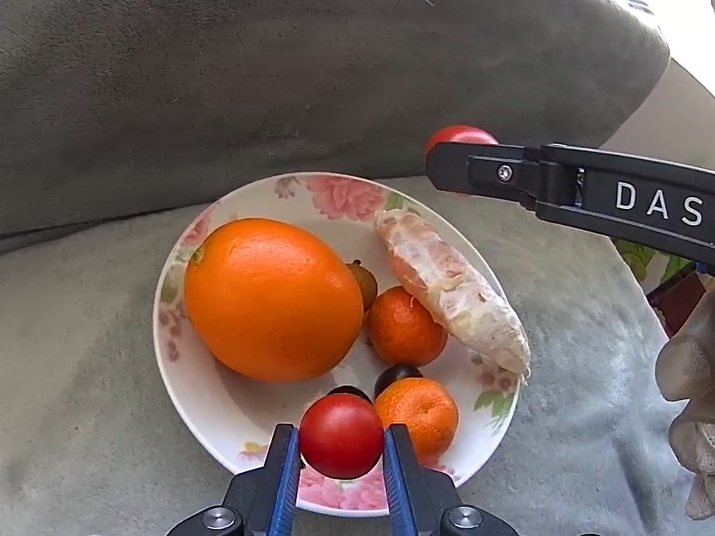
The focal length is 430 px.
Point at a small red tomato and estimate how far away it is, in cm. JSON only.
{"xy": [340, 428], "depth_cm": 11.3}
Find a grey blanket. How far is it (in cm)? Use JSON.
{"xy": [97, 45], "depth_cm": 11.4}
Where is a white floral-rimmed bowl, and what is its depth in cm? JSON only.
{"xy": [232, 412], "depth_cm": 16.9}
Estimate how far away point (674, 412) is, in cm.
26.3
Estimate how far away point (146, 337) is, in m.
0.191
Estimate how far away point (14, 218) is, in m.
0.173
